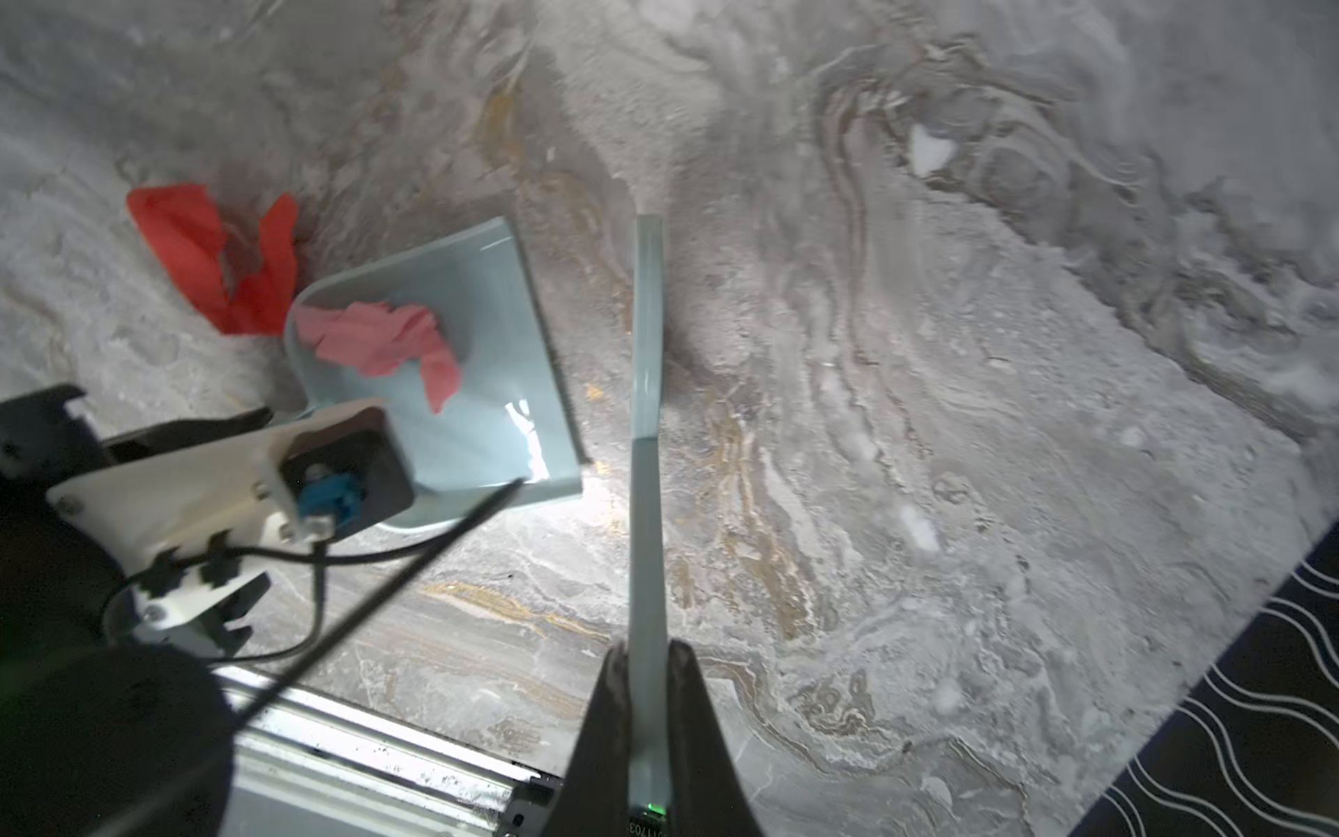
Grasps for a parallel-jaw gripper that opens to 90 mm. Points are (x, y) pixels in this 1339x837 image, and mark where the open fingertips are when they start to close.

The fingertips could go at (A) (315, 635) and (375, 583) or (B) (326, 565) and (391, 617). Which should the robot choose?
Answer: B

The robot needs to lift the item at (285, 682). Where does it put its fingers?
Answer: [[294, 578], [391, 653]]

